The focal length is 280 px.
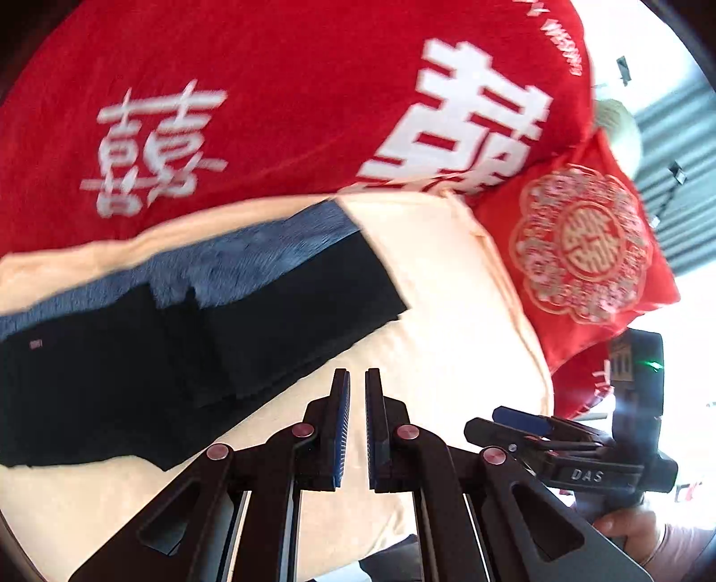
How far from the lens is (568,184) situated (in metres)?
0.40

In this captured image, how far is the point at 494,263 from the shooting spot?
526mm

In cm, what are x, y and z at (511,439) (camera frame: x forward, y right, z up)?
(15.3, 10.4, -9.2)

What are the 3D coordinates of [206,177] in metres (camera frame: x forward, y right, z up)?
(0.261, -0.180, 0.149)

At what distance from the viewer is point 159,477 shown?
0.21 meters

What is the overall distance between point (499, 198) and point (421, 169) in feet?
0.76

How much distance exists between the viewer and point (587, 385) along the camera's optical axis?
421mm

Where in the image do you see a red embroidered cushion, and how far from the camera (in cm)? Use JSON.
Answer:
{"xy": [581, 241], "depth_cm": 39.7}

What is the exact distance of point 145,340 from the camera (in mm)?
250

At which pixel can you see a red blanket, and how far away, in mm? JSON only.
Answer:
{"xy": [268, 90], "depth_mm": 212}

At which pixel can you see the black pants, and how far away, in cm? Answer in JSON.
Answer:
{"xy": [223, 331], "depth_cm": 25.8}

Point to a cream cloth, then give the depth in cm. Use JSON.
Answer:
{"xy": [447, 291], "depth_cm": 46.9}

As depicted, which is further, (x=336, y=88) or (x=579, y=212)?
(x=579, y=212)

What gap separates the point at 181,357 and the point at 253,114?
0.28 metres

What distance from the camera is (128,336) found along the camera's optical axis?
0.792 feet

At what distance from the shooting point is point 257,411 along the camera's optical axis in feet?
0.94

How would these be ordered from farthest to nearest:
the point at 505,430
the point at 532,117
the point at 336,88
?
the point at 532,117
the point at 336,88
the point at 505,430

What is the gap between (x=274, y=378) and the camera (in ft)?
0.84

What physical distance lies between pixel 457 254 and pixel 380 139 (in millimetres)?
276

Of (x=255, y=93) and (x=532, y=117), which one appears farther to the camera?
(x=532, y=117)

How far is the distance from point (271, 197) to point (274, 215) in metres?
0.03
